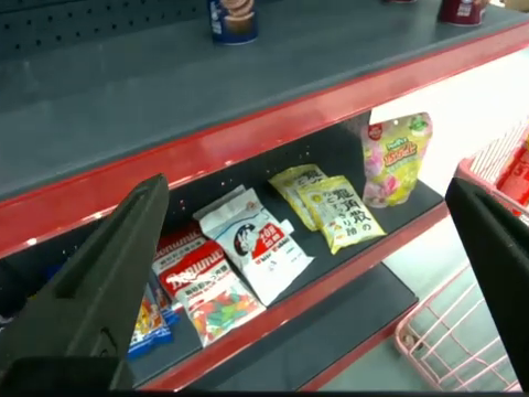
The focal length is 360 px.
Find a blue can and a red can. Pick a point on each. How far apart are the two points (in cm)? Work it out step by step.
Blue can: at (225, 17), depth: about 46.3 cm
Red can: at (465, 15), depth: about 51.6 cm
Offset across the image: about 34.1 cm
Depth offset = 51.6 - 46.3 = 5.3 cm
Distance = sqrt(offset across the image^2 + depth offset^2) = sqrt(34.1^2 + 5.3^2) = 34.5 cm
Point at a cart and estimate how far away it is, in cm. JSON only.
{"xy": [449, 341], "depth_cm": 109.1}
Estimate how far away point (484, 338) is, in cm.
110.6
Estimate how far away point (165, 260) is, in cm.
70.1
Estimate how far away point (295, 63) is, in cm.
43.5
